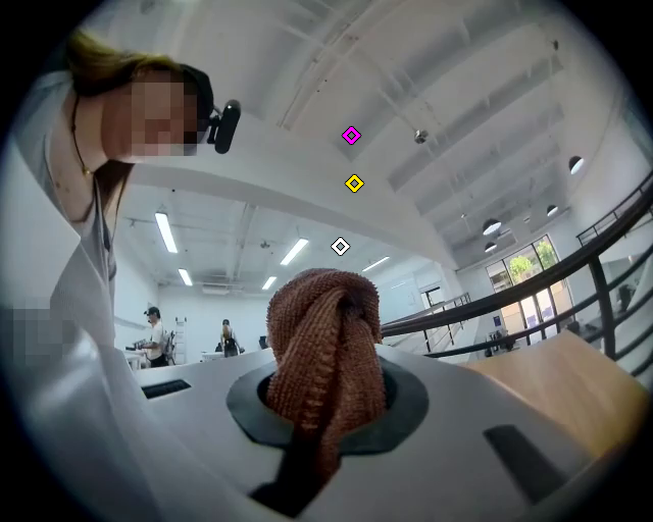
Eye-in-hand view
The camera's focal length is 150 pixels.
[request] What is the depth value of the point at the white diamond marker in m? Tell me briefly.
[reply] Looks like 5.22 meters.
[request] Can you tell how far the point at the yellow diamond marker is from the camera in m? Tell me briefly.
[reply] It's about 2.18 meters away.
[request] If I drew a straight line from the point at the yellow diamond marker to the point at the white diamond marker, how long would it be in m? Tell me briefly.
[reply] That's roughly 3.11 meters.
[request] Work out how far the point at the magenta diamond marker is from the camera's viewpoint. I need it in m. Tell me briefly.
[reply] About 2.10 meters from the camera.
